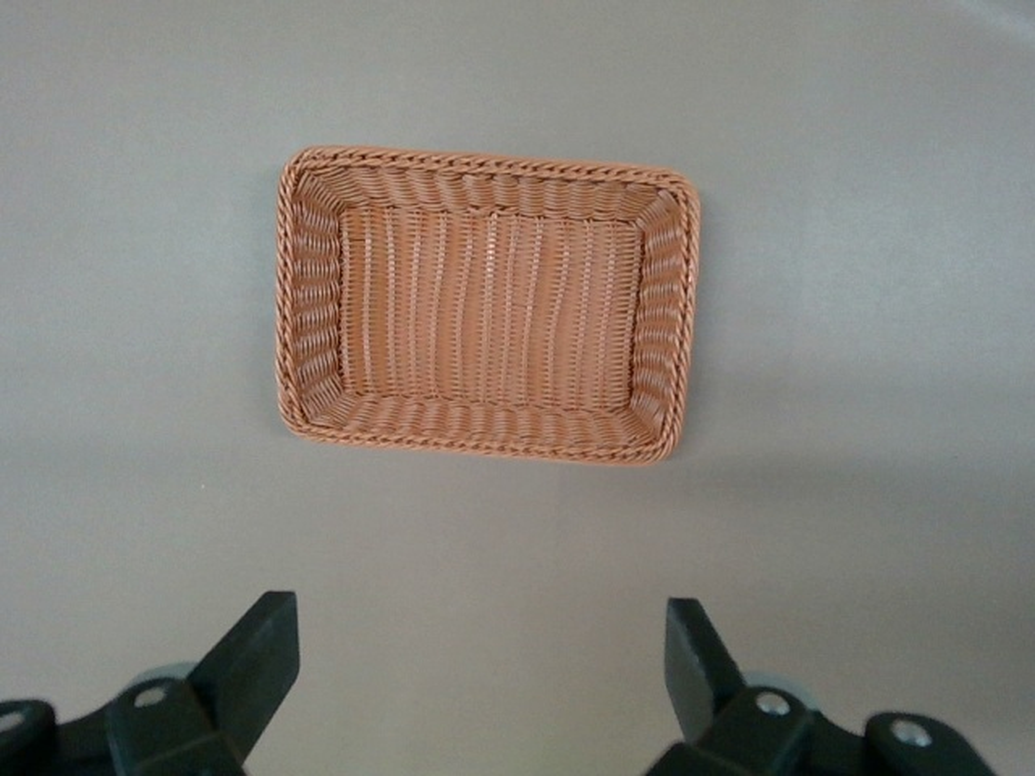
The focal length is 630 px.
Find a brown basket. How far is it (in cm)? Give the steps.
Position in the image: (494, 306)
Edges: (277, 289), (691, 319)
Size in the image = √((691 - 277)² + (319 - 289)²) = 415 px
Real size ≈ 34.5 cm
Depth = focal length · real size / size in the image = 630 · 34.5 / 415 = 52.4 cm
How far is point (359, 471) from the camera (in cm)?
60.5
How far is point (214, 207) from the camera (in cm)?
57.2
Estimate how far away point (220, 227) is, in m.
0.574
